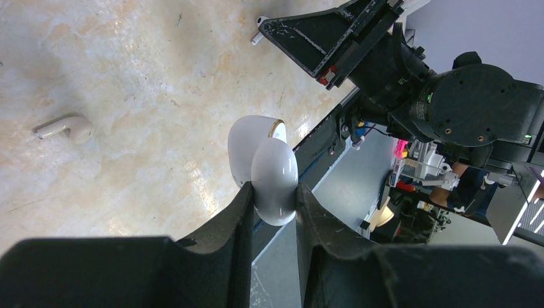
Input: Pixel (81, 42) vs pixel (87, 233): is the first one nearer the camera? Reply YES or NO.
Output: YES.
Input: In this picture, how far from the camera is pixel (90, 219), in inches? No need to be exact.
Output: About 9 inches.
Input: If I'm looking through this camera, how far away is pixel (29, 50), in inches? No need to be exact.
Output: About 6 inches.
Input: Between pixel (384, 93) and pixel (29, 50), what's the distance, in inches? No need to be exact.
Output: About 11 inches.
Input: Pixel (232, 48) from pixel (87, 233), distance, in inches? No need to be exact.
Output: About 8 inches.
Input: How far back from the lens is pixel (264, 49), in inches? No need to be exact.
Output: About 12 inches.
Input: How far is pixel (384, 93) from me, looking through this camera, in inches? No need to be exact.
Output: About 10 inches.
Input: Pixel (232, 48) — depth, in inches? No need to be exact.
Output: About 11 inches.
